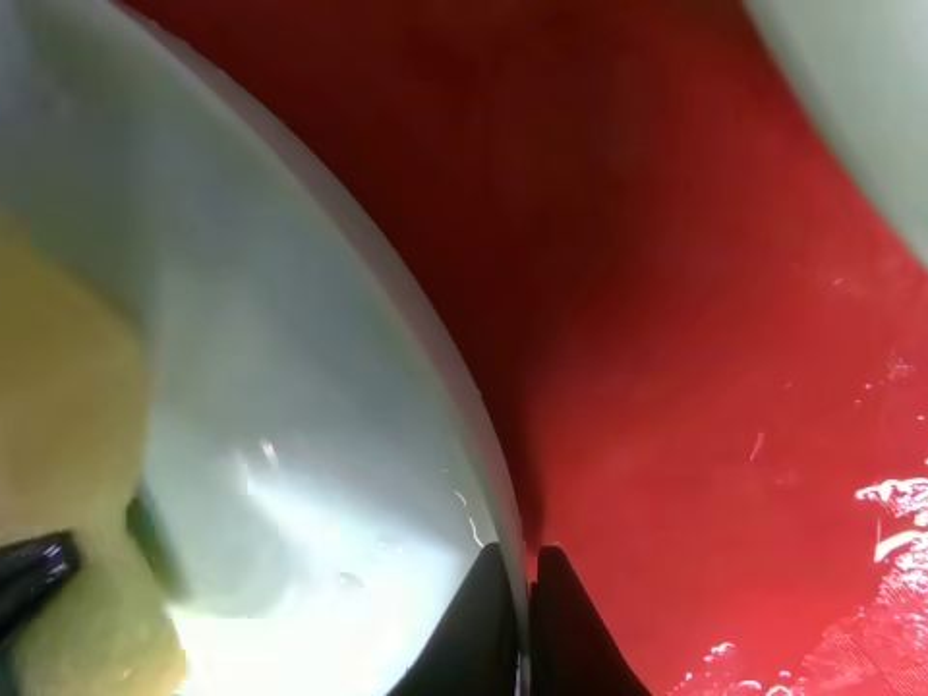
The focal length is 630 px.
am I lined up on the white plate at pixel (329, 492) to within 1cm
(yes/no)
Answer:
No.
